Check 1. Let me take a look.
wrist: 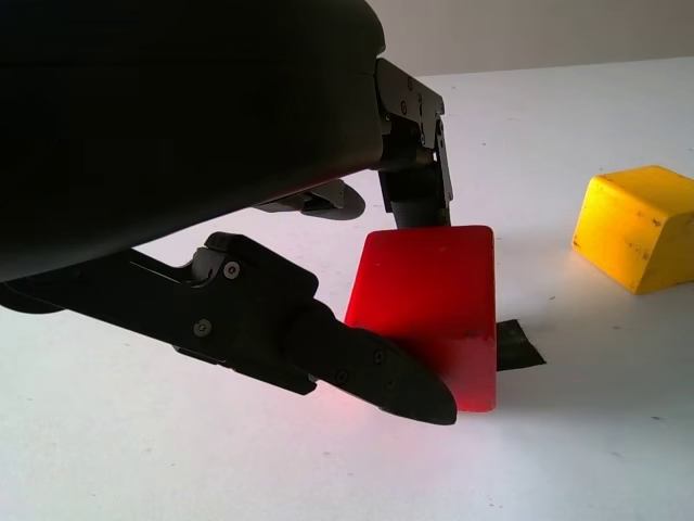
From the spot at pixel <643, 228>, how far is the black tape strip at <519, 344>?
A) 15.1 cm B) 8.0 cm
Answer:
B)
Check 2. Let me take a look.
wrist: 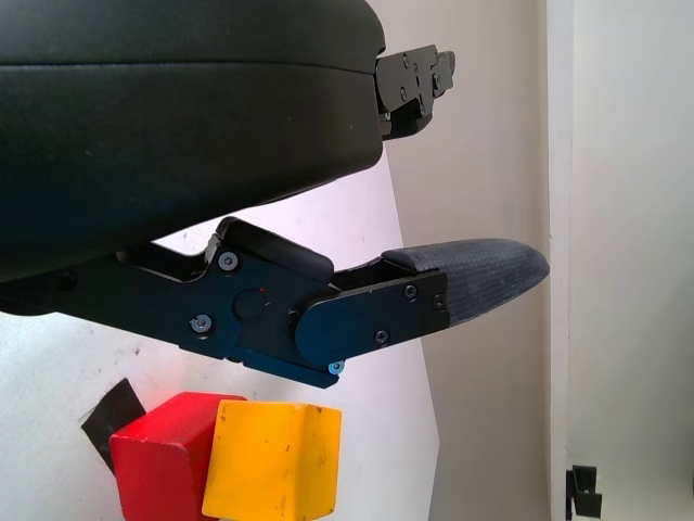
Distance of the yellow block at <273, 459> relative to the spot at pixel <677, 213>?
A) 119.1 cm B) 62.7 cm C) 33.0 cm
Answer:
B)
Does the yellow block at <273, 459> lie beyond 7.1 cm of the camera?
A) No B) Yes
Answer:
B)
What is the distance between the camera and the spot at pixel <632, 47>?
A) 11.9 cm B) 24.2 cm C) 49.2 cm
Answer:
C)
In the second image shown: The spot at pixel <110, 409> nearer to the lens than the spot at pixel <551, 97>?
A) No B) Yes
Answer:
B)
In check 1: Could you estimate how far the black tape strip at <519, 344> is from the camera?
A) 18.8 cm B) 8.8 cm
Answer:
A)
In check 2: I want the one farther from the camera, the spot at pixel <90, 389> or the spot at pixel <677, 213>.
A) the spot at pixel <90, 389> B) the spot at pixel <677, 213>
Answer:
B)
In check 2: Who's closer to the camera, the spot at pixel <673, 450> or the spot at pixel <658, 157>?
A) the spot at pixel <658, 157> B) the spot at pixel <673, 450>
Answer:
A)
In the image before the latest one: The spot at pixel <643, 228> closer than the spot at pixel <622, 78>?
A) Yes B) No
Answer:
A)
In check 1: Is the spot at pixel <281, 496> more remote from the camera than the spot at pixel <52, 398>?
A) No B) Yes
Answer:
A)
